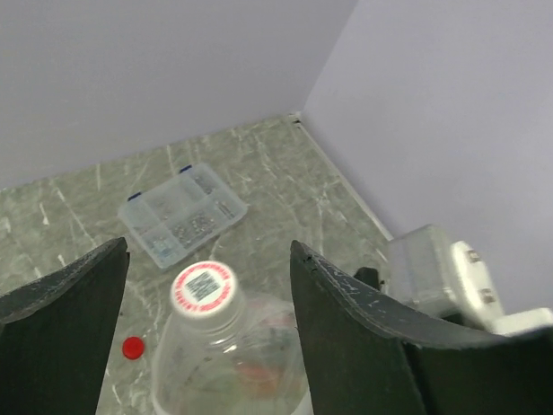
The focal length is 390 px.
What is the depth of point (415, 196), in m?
0.792
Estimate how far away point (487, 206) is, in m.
0.677
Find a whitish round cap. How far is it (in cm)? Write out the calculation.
Position in the image: (207, 301)
Edge pixels: (173, 308), (238, 285)
Apparent span = sqrt((238 - 173)**2 + (308 - 285)**2) = 69 px
True span ~ 2.9 cm
Distance from the camera = focal length * true span / apparent span = 390 * 2.9 / 69 = 16.4 cm
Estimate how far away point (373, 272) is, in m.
0.222
